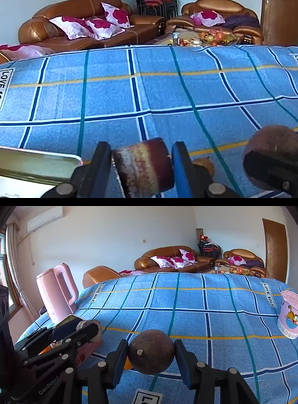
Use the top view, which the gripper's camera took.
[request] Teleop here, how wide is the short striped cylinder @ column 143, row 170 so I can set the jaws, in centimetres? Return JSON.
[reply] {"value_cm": 2.9}
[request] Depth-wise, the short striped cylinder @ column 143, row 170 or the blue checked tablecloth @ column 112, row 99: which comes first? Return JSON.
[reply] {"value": "short striped cylinder"}
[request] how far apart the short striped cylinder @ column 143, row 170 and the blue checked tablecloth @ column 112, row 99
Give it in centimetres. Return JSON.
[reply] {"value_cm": 21.2}
